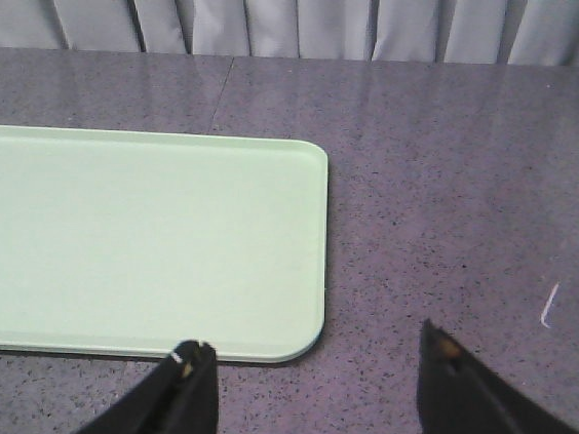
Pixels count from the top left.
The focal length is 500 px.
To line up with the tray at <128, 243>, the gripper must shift left.
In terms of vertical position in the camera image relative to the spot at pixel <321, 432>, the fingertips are further up.
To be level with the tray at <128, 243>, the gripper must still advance 271 mm.
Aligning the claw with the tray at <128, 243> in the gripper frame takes 143 mm left and 75 mm down.
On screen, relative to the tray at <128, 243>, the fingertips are lower.
